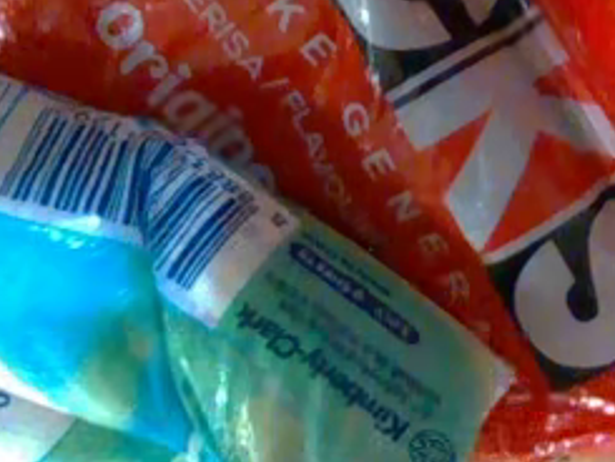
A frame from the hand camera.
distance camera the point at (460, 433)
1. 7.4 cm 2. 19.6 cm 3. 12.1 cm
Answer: 1
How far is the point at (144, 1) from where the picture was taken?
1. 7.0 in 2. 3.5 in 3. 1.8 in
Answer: 2
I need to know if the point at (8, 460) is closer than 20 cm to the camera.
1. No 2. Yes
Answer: 2
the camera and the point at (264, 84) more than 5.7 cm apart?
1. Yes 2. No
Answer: 1
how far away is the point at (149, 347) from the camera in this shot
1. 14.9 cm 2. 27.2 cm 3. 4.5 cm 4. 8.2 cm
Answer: 4
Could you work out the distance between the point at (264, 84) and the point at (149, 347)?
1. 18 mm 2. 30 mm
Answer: 2
